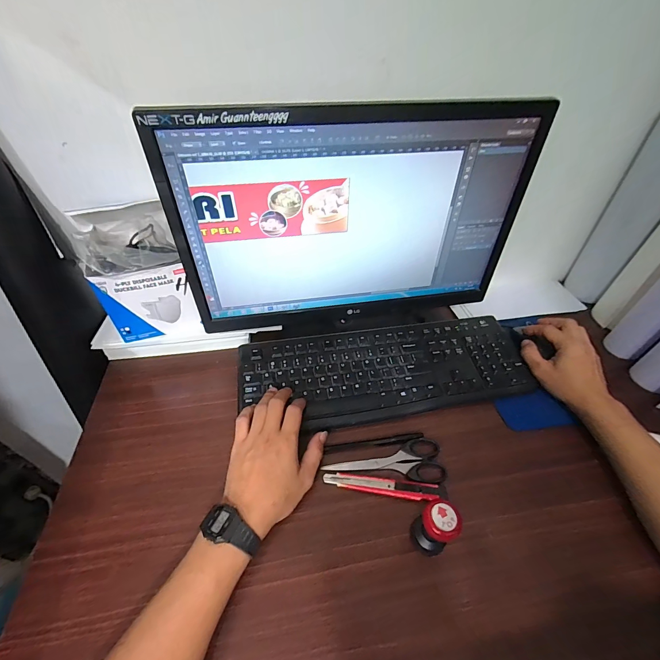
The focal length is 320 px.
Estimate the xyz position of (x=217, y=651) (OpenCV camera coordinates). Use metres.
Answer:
(-0.102, 0.291, 0.292)

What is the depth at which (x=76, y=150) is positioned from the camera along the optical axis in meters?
0.397

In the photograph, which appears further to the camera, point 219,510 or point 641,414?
point 641,414

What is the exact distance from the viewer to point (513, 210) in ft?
1.397

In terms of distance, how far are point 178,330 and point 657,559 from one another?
657 mm

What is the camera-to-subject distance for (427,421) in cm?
45.0

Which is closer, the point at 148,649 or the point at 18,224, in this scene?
the point at 148,649

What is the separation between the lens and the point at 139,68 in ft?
1.256

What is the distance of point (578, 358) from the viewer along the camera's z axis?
1.525ft

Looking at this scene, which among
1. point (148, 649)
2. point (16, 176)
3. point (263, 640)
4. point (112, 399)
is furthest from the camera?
point (112, 399)

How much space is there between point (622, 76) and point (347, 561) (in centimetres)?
79.0

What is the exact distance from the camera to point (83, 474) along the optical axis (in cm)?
40.1

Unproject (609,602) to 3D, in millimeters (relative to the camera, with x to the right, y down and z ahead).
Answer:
(282, 276, 326)

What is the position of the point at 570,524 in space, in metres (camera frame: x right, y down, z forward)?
(0.281, 0.228, 0.378)

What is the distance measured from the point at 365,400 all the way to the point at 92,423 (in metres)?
0.383

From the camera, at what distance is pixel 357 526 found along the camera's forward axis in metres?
0.367

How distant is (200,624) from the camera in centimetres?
27.4

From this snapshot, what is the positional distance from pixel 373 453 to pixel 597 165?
619mm

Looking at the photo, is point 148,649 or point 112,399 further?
point 112,399

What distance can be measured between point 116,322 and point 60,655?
356 millimetres

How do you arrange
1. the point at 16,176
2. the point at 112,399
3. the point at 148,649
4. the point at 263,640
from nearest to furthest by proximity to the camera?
the point at 148,649, the point at 263,640, the point at 16,176, the point at 112,399

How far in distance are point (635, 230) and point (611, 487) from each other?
0.413 m

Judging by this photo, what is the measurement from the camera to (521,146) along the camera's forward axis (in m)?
0.375
